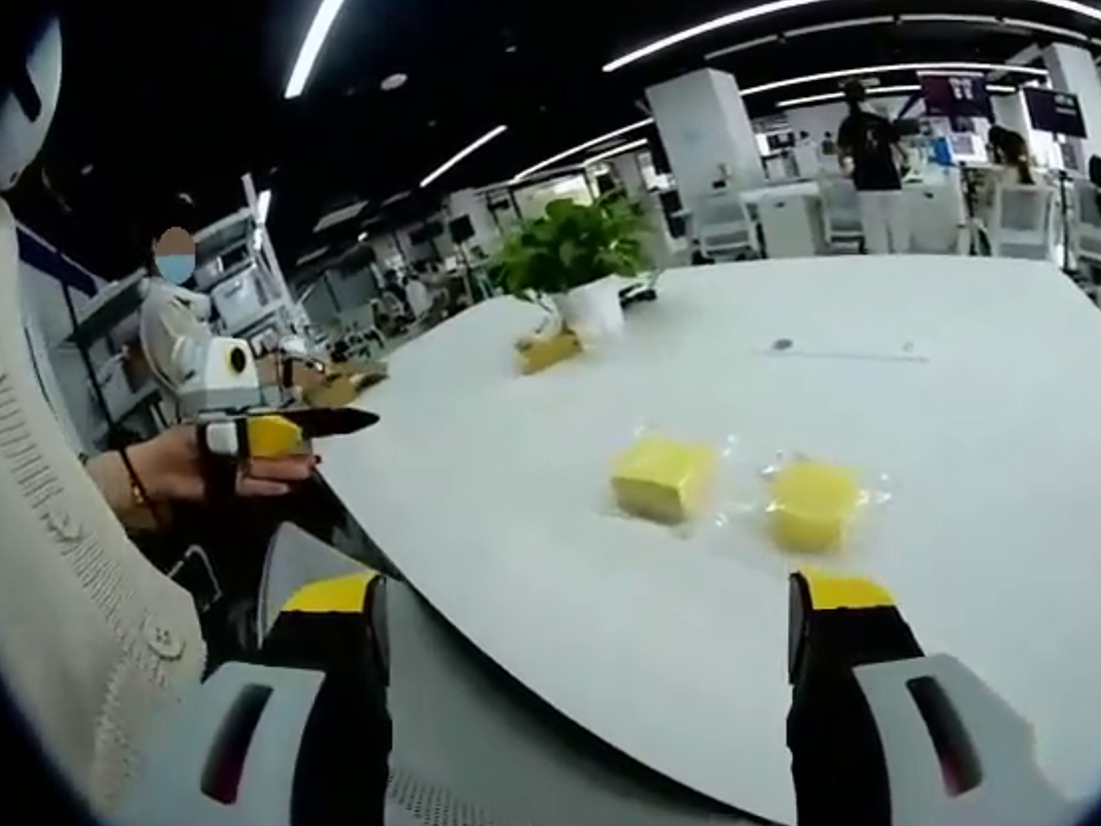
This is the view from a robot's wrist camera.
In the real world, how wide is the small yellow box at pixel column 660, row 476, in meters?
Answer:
0.094
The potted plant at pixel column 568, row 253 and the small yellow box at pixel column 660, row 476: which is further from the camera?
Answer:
potted plant
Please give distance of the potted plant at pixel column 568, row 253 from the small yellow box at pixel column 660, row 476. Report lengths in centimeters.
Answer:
53.0
